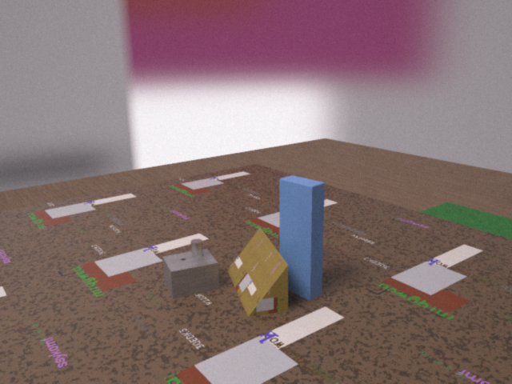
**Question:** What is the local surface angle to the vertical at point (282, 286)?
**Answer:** Approximately 0°.

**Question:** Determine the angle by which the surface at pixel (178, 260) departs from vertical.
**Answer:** Approximately 89°.

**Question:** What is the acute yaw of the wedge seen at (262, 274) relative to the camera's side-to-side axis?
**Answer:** Approximately 76°.

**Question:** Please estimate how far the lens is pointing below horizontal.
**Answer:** Approximately 17°.

